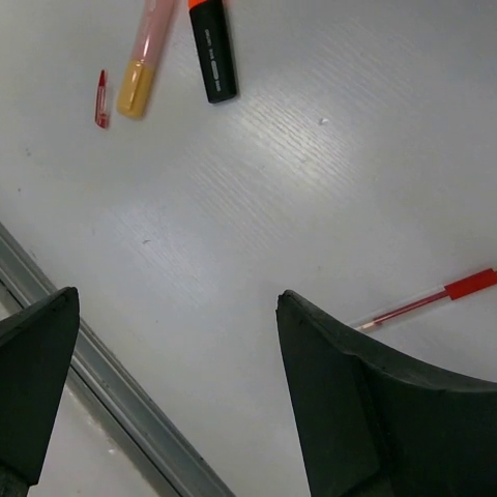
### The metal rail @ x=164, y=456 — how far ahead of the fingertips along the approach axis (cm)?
1.3

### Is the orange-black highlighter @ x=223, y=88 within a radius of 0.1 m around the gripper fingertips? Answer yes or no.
No.

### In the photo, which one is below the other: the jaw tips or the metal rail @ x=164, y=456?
The metal rail @ x=164, y=456.

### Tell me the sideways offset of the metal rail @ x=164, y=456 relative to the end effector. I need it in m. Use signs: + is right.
-0.021

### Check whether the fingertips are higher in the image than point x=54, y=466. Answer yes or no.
Yes.

